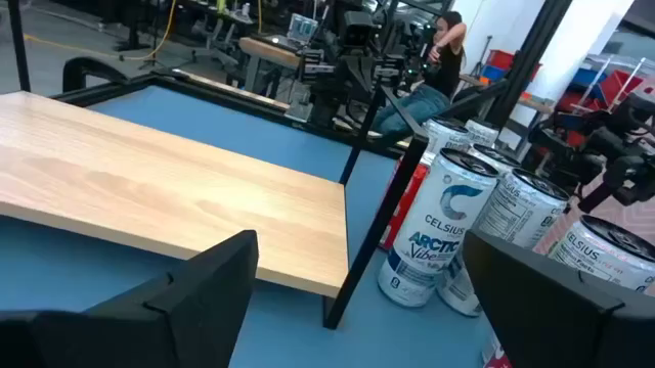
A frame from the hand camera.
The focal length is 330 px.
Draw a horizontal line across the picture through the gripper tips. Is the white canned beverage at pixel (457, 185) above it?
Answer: yes
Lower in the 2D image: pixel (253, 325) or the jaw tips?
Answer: pixel (253, 325)
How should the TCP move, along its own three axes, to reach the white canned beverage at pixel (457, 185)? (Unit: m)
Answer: 0.097 to the right / 0.039 down / 0.168 forward
